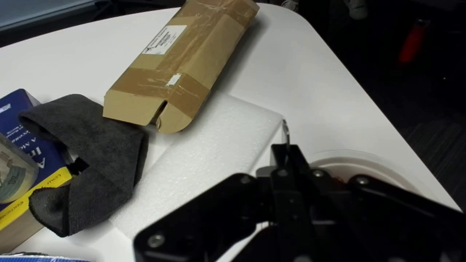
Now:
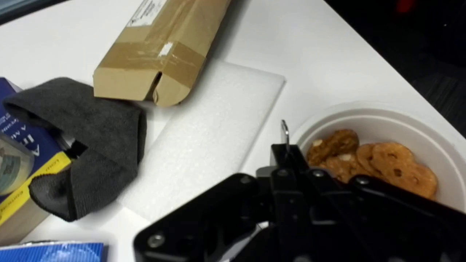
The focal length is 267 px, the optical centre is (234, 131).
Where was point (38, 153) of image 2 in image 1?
[42, 166]
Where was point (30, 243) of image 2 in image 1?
[21, 254]
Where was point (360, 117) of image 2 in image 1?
[347, 165]
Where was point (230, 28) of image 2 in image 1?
[237, 64]
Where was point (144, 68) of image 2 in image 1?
[152, 95]
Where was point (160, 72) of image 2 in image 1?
[166, 100]
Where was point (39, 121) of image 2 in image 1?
[48, 135]
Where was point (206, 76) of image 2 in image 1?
[209, 108]
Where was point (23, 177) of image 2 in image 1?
[25, 188]
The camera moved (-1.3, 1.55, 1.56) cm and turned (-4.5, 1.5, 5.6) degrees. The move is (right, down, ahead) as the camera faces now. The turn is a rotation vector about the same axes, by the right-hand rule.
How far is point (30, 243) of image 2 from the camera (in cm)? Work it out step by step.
In image 1: (21, 254)
Lens distortion: small
With the camera's turn undone = (21, 254) rotated by (4.5, -1.5, -5.6) degrees = (29, 252)
Shift in y = 252 - 243 = 9 px, too small to triangulate
Depth ≈ 26.8 cm
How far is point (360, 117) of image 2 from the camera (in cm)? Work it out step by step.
In image 1: (347, 165)
Lens distortion: small
With the camera's turn undone = (347, 165) rotated by (4.5, -1.5, -5.6) degrees = (340, 133)
Shift in x = 340 - 360 = -20 px
Pixels from centre = 340 - 234 = 106 px
Depth = (focal length × move right - pixels from centre × move ahead) / shift = (267 × (-1.3) - 106 × 1.56) / (-20) = (-347.1 - 165.36) / (-20) = -512.46 / (-20) = 25.6 cm
